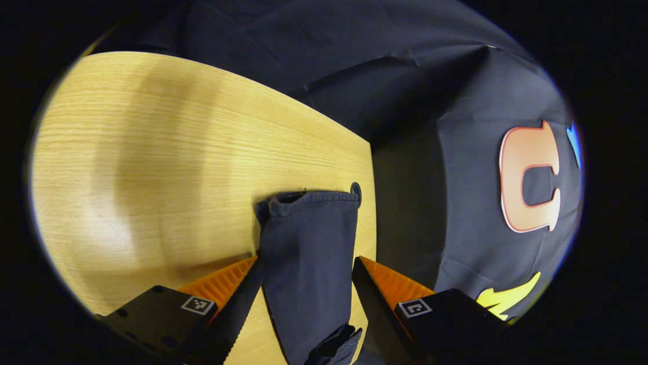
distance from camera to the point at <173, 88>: 86 mm
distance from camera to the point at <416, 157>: 395 mm
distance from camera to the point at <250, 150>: 153 mm
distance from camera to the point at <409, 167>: 410 mm
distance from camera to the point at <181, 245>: 90 mm
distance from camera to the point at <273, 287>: 149 mm
